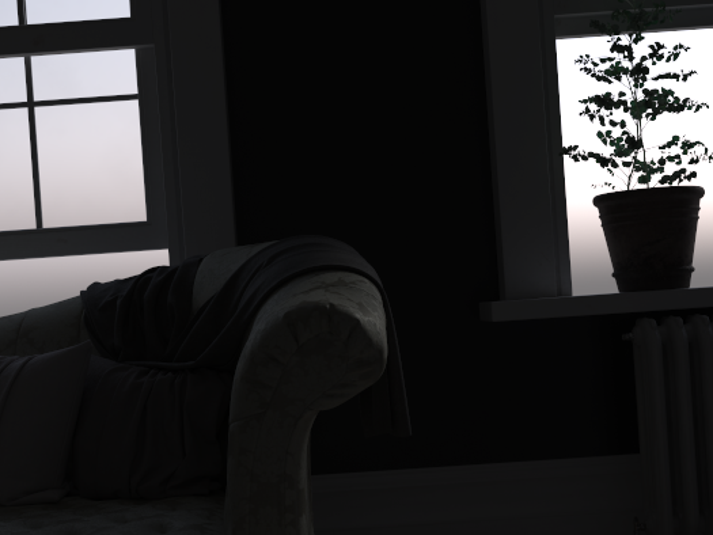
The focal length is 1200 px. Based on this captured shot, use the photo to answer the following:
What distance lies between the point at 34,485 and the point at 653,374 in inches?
80.2

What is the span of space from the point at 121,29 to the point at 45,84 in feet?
1.15

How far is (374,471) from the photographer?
4.34 meters

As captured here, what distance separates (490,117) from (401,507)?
1.43 metres

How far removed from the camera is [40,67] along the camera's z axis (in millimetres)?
4325

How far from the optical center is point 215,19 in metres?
4.24

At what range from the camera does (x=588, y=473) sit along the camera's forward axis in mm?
4355

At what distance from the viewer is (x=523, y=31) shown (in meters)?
4.28

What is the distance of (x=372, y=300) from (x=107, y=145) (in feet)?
5.91

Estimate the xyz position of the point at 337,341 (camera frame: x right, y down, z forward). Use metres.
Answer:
(-0.04, 0.17, 2.68)

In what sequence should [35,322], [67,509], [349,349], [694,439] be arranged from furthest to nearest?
[694,439] → [35,322] → [67,509] → [349,349]

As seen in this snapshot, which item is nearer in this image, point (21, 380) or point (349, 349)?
point (349, 349)

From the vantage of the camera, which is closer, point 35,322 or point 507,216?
point 35,322

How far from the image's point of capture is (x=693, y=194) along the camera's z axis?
13.5ft

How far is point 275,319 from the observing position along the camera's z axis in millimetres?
2712

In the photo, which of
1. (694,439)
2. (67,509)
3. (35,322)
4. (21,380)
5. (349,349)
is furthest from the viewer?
(694,439)

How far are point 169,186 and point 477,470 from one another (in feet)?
4.94

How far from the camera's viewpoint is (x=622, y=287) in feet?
13.8

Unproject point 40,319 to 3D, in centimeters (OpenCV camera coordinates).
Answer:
(-99, 16, 372)

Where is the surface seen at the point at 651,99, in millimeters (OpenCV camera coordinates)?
(989, -562, 4148)

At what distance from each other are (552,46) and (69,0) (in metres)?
1.71

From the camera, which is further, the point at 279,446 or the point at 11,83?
the point at 11,83

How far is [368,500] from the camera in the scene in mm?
4321
